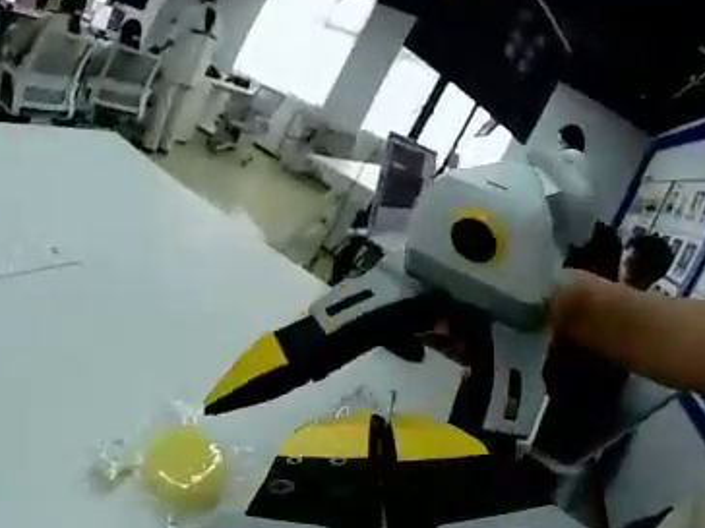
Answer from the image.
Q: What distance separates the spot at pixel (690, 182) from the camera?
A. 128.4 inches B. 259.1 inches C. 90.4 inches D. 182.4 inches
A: C.
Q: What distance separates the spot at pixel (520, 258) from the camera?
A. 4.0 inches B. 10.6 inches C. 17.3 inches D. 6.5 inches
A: D.
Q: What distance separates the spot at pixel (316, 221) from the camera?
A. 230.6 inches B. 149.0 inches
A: B.
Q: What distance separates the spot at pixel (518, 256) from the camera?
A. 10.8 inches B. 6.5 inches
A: B.
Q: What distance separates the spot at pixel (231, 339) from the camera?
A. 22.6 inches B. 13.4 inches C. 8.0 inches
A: A.
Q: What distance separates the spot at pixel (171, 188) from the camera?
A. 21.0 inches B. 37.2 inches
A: B.
